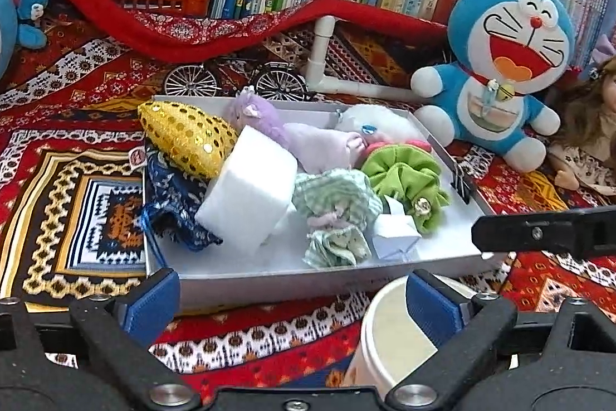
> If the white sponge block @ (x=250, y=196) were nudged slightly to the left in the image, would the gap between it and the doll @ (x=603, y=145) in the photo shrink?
no
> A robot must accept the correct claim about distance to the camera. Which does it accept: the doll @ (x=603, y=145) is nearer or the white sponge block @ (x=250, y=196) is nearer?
the white sponge block is nearer
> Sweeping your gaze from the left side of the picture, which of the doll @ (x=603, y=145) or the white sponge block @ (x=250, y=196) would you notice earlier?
the white sponge block
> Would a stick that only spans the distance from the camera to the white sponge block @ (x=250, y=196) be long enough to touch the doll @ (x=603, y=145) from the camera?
no
